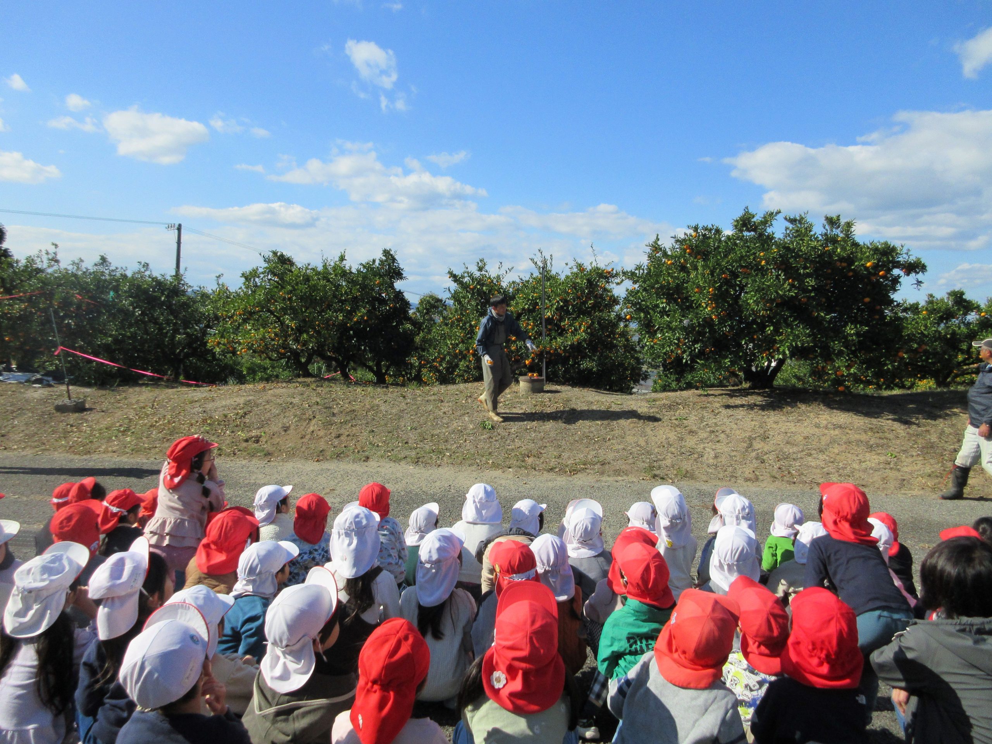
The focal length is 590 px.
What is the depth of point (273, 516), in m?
4.176
